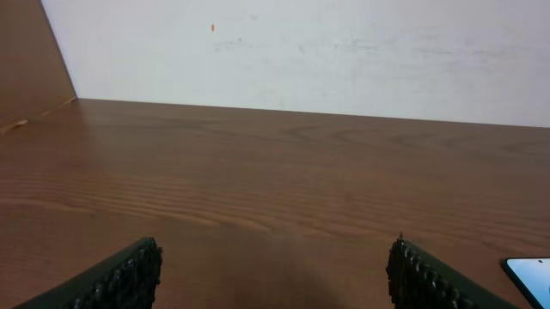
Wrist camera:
Prompt: What's the remaining forward stroke to the phone at 528,269?
Response: 13 centimeters

Prompt: In the image from the wrist camera, what shift lines the gripper up on the phone at 528,269?
Response: 25 centimeters right / 15 centimeters down

